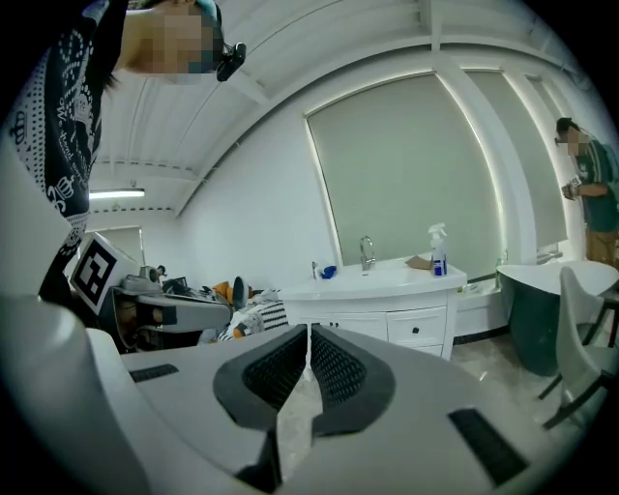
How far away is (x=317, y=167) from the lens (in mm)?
1322

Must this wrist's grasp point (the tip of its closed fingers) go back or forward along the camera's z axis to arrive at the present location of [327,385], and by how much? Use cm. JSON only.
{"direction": "back", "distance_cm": 3.3}

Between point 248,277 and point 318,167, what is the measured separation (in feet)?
5.225

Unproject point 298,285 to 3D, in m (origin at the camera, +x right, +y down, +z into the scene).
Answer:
(-0.087, 0.254, 1.048)

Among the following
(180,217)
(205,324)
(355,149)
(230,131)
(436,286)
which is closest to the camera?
(205,324)

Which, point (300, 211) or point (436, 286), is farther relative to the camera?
point (300, 211)

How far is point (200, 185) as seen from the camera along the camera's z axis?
2.329m

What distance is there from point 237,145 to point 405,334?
2.731 m

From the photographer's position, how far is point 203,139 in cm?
150.4

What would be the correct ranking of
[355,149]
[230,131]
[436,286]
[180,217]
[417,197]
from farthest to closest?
1. [180,217]
2. [230,131]
3. [355,149]
4. [417,197]
5. [436,286]

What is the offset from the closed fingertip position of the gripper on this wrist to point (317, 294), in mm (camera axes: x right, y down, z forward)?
(48, 180, 654)

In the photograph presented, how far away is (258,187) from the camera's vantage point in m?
1.564

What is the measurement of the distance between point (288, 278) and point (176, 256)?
334.2 centimetres

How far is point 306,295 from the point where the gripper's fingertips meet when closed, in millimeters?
718

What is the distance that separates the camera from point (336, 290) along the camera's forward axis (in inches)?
28.65

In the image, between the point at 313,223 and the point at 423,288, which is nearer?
the point at 423,288

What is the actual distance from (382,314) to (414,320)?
0.160 m

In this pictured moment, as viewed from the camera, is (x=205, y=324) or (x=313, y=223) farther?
(x=313, y=223)

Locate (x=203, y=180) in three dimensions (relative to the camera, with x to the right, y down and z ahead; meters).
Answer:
(-1.971, -1.318, 2.162)

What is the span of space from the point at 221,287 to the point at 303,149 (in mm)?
2089

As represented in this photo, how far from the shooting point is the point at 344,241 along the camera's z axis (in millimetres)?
1344

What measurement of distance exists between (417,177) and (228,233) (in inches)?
91.87

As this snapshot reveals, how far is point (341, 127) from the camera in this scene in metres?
1.188

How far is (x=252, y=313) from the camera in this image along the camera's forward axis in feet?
3.827

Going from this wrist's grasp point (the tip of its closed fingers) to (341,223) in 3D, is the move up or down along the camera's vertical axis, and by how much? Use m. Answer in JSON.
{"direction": "up", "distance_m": 0.314}

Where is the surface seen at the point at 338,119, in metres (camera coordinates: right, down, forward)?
(0.293, -1.386, 1.190)

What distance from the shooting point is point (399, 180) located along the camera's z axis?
3.426 feet
